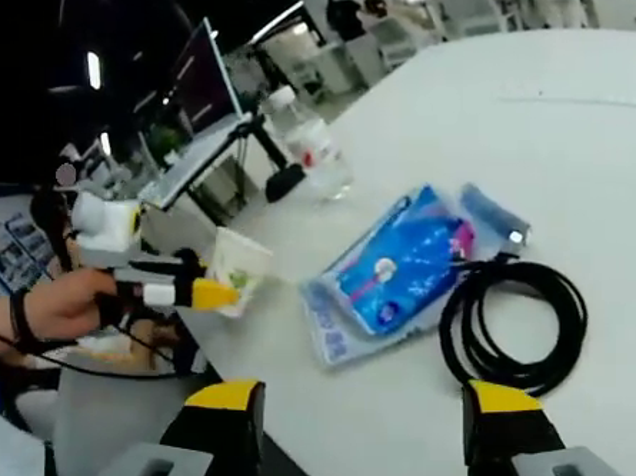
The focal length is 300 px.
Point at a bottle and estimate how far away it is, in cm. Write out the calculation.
Position in the image: (302, 127)
Edges: (292, 154), (329, 131)
Size in pixels = √((329 - 292)² + (154 - 131)²) = 44 px
Physical size ≈ 5.8 cm
Distance from the camera = focal length × physical size / size in pixels = 300 × 5.8 / 44 = 39.5 cm
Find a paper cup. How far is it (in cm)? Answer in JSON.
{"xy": [242, 262], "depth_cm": 29.3}
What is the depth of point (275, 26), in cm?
389.6
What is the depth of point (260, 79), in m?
4.23
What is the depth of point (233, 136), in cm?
53.8
